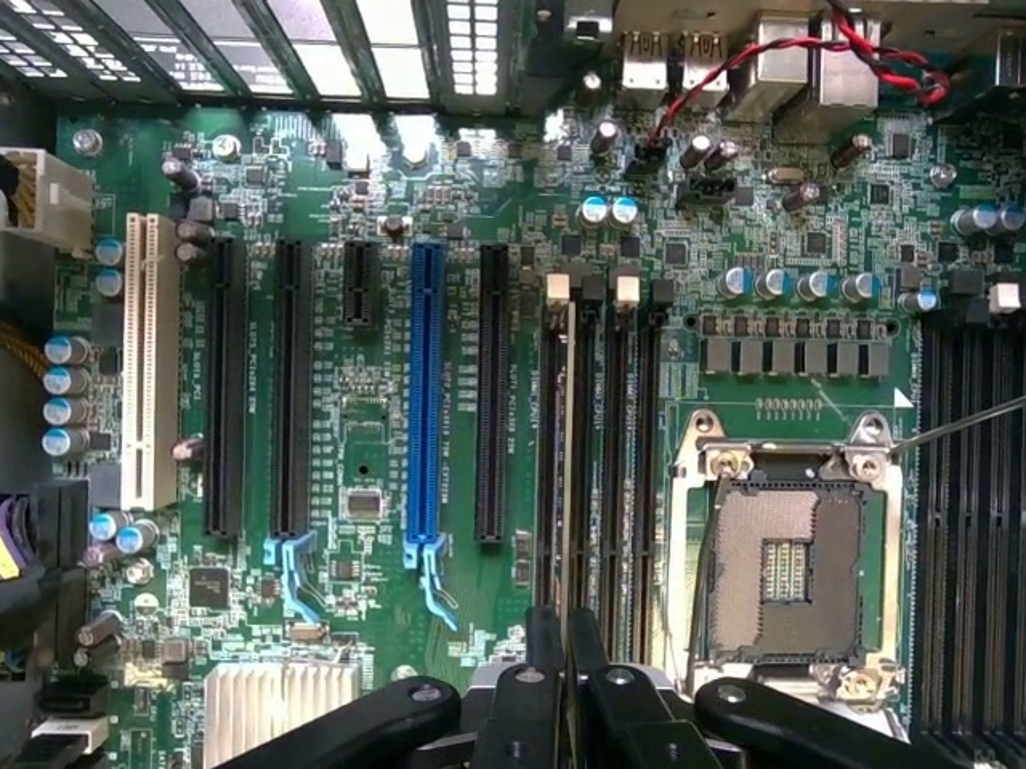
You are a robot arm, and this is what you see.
Q: How wide is the empty CPU socket at <789, 564>, so I know how far to open the claw? Roughly is fine.
A: 48mm.
Q: Roughly how far is the empty CPU socket at <789, 564> from the white end clip at <560, 287> in the actual scene? Roughly is fine.
A: 117mm.
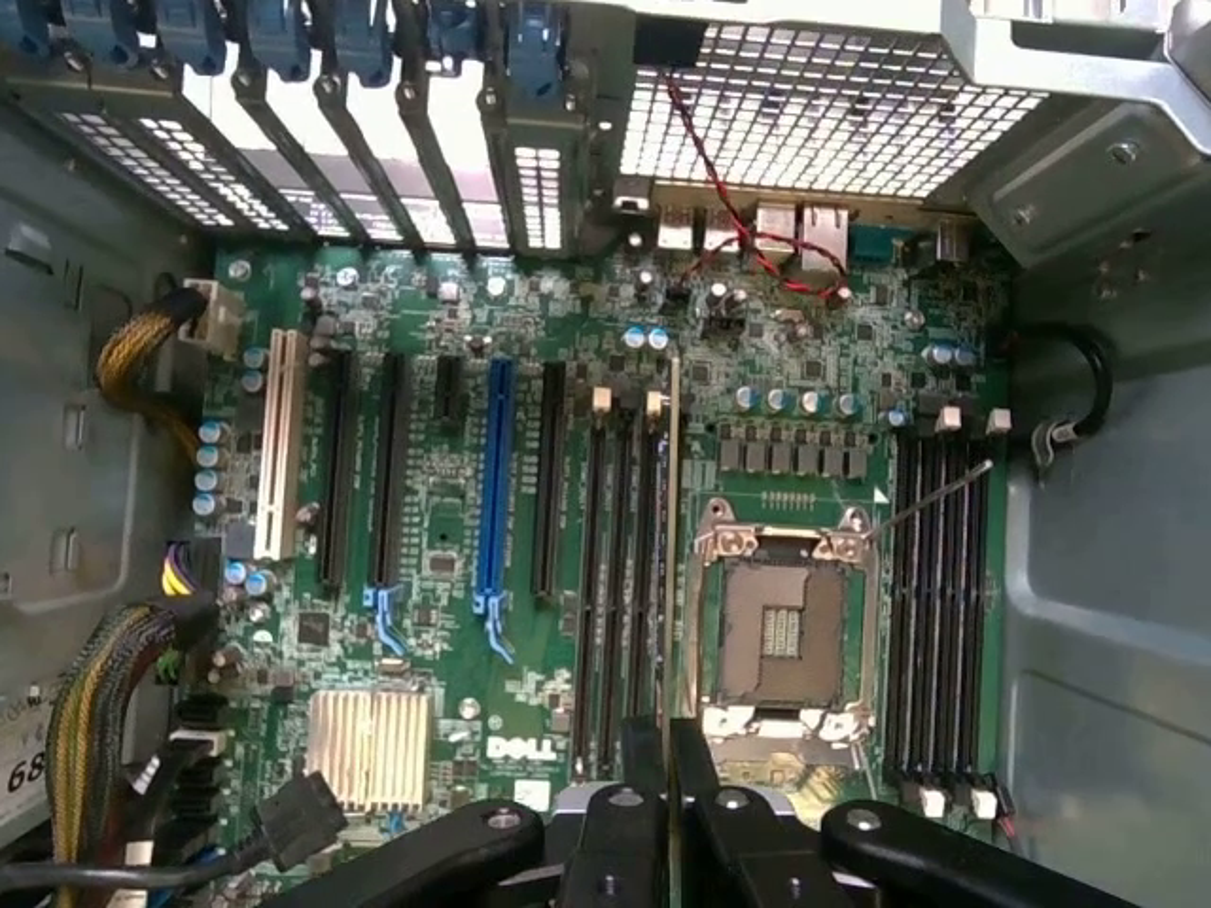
Q: How wide is the open CPU socket at <782, 634>, so I know how far to open the claw? Roughly is fine.
A: 77mm.
